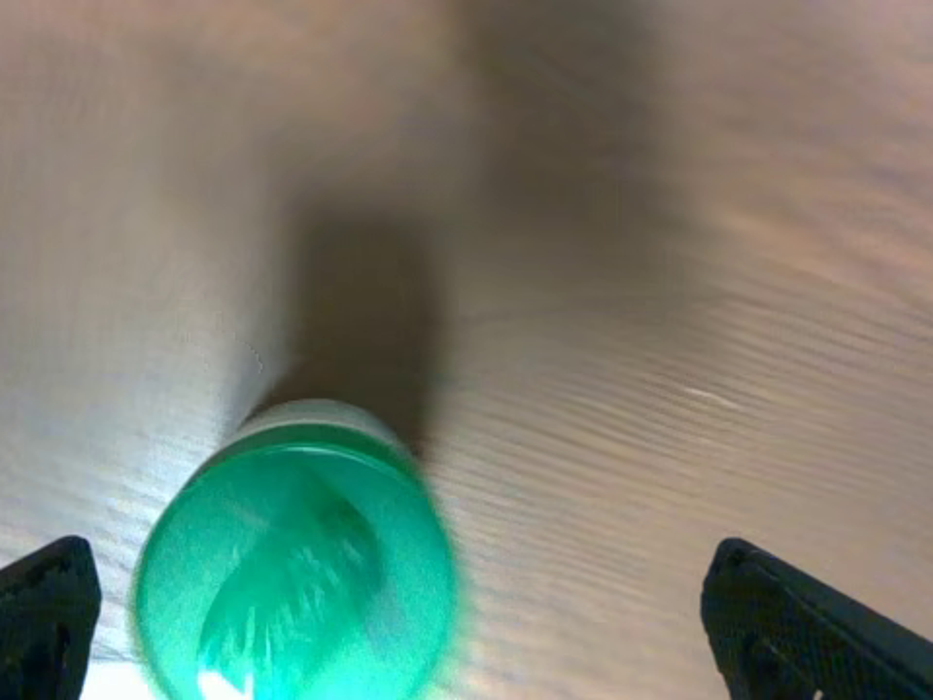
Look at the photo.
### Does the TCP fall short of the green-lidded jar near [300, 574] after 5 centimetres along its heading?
no

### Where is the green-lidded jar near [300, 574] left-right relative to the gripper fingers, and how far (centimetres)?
2 centimetres left

